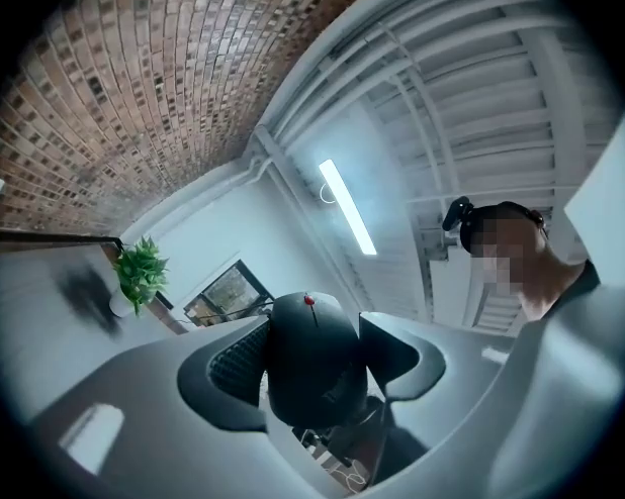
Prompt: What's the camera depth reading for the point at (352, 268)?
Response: 3.05 m.

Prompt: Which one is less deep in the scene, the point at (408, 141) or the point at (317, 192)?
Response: The point at (408, 141).

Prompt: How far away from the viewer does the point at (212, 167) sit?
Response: 1.85 m.

